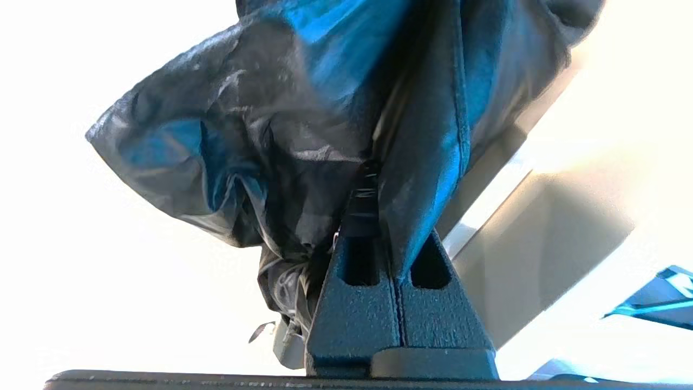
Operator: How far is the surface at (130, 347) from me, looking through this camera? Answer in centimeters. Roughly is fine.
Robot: 33 centimeters
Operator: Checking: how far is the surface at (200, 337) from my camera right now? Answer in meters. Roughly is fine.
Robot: 0.33 meters
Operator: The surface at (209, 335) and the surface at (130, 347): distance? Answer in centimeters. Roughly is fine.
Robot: 8 centimeters
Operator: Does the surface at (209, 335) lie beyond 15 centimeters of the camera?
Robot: yes
